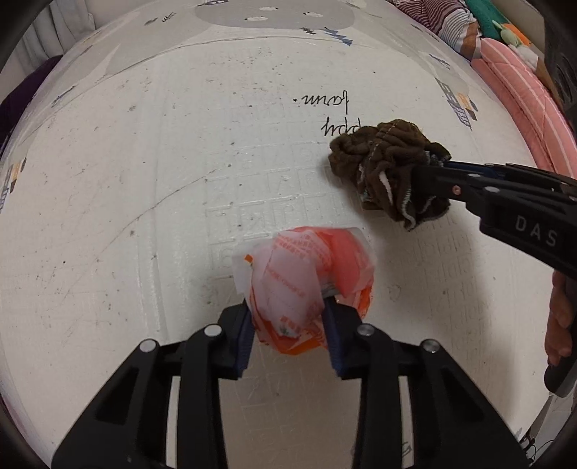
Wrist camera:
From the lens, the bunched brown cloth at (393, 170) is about 132 millimetres away.
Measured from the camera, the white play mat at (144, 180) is 156 millimetres away.
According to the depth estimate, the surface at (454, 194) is 101 millimetres from the camera.
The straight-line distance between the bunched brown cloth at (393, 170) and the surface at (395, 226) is 58 millimetres.
